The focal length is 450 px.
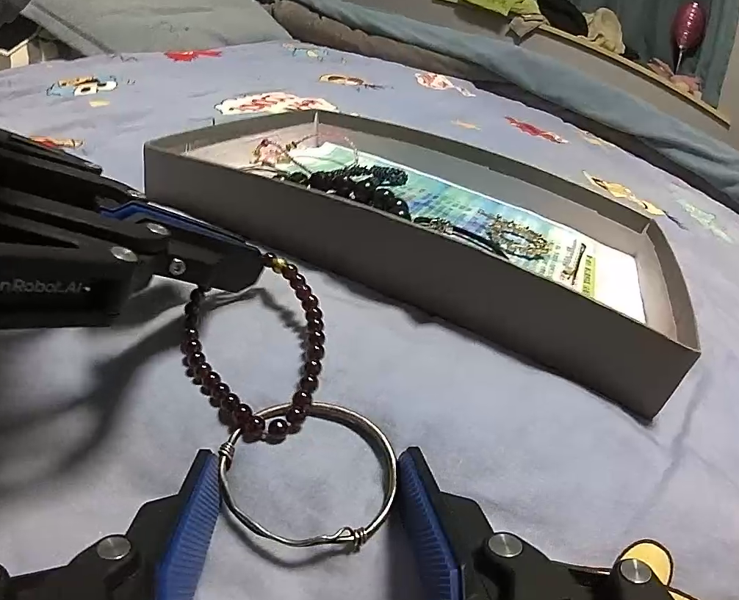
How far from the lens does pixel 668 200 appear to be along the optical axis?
23.96 inches

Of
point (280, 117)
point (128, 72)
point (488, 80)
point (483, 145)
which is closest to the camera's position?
point (280, 117)

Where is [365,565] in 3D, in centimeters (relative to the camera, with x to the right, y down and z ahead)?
(0.1, 6.5, 9.9)

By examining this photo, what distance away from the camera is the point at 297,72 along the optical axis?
742mm

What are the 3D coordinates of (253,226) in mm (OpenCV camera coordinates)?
(-55, -36, 212)

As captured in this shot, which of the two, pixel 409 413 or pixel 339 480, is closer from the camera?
pixel 339 480

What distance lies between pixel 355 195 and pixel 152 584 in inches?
9.81

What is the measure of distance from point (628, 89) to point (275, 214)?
2357 mm

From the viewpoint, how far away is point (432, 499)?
93 mm

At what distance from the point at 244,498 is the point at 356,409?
4.4 cm

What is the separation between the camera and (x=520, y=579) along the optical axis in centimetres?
6.3

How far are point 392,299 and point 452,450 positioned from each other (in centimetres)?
7.8

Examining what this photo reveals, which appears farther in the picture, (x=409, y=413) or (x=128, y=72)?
(x=128, y=72)

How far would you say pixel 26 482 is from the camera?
0.312ft

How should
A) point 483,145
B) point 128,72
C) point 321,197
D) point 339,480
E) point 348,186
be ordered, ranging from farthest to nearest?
point 128,72, point 483,145, point 348,186, point 321,197, point 339,480

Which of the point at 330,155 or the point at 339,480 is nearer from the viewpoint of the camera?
the point at 339,480

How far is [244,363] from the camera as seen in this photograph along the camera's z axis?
0.14 metres

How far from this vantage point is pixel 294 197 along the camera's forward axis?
19.4 centimetres

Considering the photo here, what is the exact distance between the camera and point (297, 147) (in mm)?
350

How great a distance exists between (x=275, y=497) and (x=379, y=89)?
0.75m

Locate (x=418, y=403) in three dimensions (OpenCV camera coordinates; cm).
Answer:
(1.6, 3.3, 14.1)

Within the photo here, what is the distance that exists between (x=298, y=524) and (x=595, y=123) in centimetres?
121.6

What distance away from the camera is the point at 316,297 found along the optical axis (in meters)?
0.17
